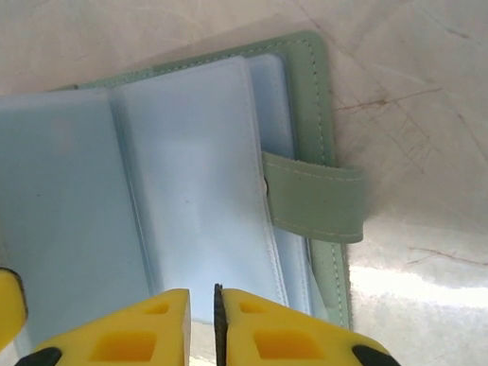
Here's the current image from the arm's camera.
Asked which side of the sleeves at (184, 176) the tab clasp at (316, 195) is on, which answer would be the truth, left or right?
Right
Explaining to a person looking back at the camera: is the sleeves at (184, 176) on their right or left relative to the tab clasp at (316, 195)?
Right
